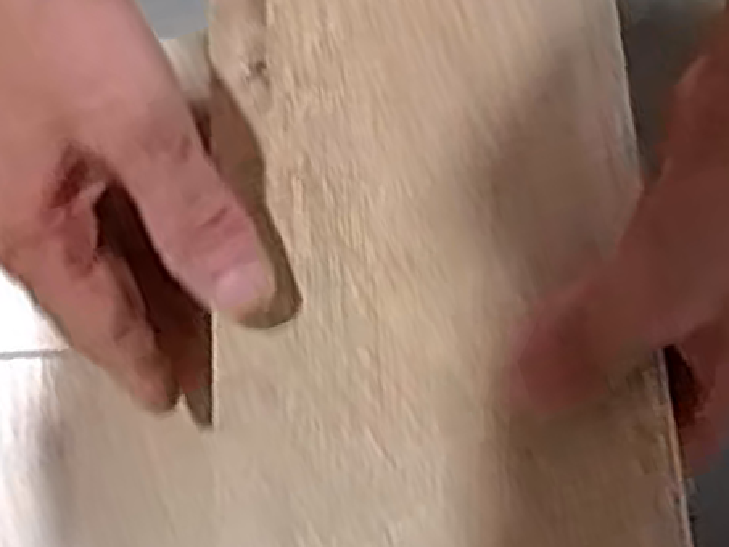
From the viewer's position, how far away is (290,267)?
37.4 cm

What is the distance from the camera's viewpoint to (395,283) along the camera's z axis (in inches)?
14.60

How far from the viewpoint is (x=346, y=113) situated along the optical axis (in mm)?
395

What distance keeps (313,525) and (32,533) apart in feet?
0.446

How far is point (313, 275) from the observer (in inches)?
14.67

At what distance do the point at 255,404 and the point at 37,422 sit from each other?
0.409 ft

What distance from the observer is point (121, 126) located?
33.2cm

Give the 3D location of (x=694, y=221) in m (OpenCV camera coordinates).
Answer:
(0.087, -0.014, 0.325)

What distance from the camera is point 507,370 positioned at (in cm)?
35.8

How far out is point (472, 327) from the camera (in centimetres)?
36.4

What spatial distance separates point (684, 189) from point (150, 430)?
211 millimetres

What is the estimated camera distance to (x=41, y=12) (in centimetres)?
32.8

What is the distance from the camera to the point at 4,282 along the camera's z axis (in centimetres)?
47.8

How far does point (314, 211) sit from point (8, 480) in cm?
15.4

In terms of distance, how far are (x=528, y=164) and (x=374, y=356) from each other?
7.9cm

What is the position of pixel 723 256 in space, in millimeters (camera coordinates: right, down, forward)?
(93, -4, 318)

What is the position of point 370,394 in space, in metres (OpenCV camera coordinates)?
(0.002, 0.035, 0.357)

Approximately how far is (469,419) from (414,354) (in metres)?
0.025
